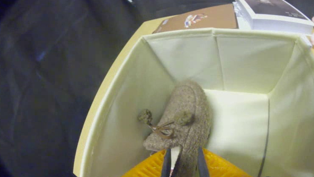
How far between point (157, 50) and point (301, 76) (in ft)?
0.582

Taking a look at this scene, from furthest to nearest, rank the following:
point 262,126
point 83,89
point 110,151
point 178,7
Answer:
point 178,7 → point 83,89 → point 262,126 → point 110,151

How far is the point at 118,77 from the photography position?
0.467 feet

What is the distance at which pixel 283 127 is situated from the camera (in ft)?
0.328

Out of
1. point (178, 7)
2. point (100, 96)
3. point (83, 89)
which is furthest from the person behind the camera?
point (178, 7)

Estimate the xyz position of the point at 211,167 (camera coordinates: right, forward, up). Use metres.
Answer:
(0.039, 0.086, -0.071)

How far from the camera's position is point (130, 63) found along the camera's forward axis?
0.156 meters

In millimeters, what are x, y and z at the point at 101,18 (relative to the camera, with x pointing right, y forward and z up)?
(-303, 577, 403)

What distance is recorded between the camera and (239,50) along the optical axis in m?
0.128

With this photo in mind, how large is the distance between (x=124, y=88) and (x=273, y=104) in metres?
0.202

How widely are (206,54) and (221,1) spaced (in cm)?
63.1

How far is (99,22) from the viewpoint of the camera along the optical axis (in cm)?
57.7

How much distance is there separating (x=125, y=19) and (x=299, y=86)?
2.724 ft

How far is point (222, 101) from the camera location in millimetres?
204

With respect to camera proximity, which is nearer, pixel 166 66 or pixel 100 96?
pixel 166 66

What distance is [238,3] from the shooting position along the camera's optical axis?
0.275 m

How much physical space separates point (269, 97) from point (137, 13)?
879 mm

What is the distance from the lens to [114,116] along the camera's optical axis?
5.39 inches

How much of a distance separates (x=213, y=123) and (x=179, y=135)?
0.078m

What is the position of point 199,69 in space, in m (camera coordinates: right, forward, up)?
(0.059, 0.189, 0.032)

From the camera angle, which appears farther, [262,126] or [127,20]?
[127,20]

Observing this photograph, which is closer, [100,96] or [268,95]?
[268,95]

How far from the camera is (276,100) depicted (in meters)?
0.134
